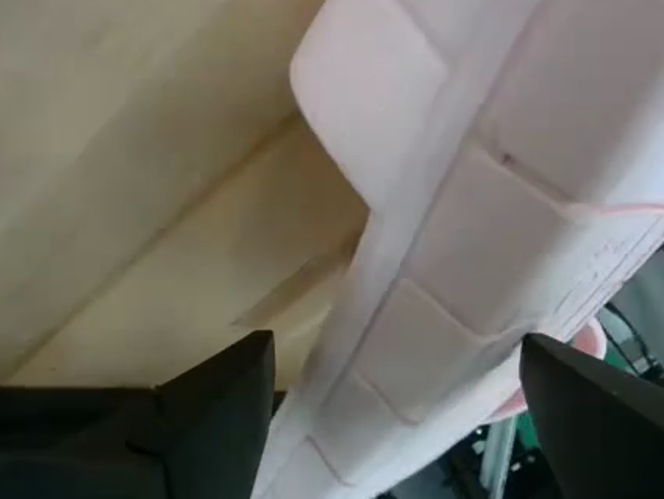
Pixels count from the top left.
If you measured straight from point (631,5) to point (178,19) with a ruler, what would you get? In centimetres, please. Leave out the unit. 8.8
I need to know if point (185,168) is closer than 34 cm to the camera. Yes.
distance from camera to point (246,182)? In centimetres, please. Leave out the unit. 15.6
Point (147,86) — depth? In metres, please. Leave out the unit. 0.120
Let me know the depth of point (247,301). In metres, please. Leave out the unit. 0.208
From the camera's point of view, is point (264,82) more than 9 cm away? Yes.
